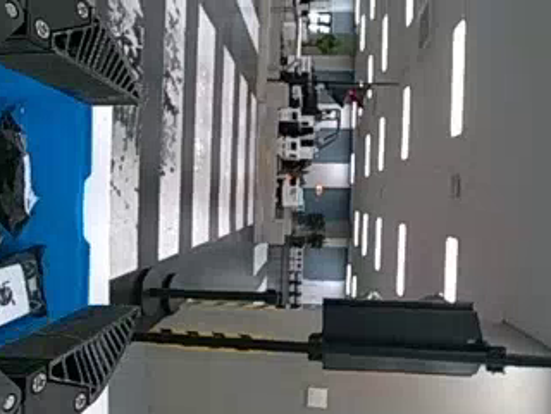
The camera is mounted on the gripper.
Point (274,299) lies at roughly 2.49 meters from the camera.
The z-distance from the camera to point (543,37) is 2.69 meters.
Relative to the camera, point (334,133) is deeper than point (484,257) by 8.52 meters.
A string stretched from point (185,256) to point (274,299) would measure 1.12 meters.
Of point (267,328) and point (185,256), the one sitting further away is point (185,256).
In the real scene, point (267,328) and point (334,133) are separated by 10.02 meters, point to point.
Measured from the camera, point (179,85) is 2.98 meters away.
